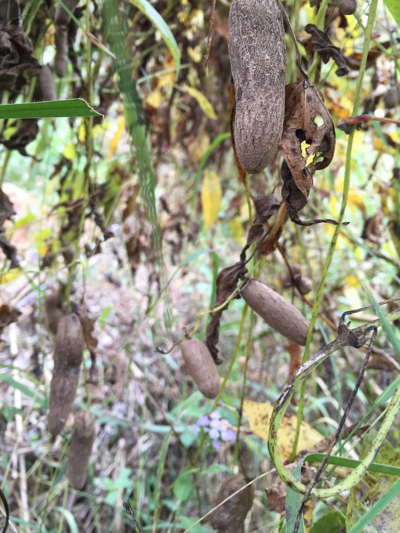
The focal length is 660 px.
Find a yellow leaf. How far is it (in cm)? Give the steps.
Position in the image: (284, 430)
Endpoints: (243, 409), (313, 445)
Apparent span = √((313 − 243)² + (445 − 409)²) = 79 px
True span ≈ 5.4 cm
Depth = focal length × true span ÷ apparent span = 660 × 5.4 ÷ 79 = 45.1 cm
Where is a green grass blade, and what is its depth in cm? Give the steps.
Position in the image: (293, 504)
Endpoints: (291, 532), (300, 459)
Apparent span = √((300 − 291)² + (532 − 459)²) = 74 px
True span ≈ 3.6 cm
Depth = focal length × true span ÷ apparent span = 660 × 3.6 ÷ 74 = 32.1 cm
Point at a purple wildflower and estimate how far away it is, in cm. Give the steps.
Position in the image: (215, 429)
Endpoints: (199, 418), (234, 441)
Apparent span = √((234 − 199)² + (441 − 418)²) = 42 px
True span ≈ 3.2 cm
Depth = focal length × true span ÷ apparent span = 660 × 3.2 ÷ 42 = 50.3 cm
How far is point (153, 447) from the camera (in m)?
0.676
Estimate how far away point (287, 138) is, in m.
0.320
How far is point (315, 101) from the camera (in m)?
0.320
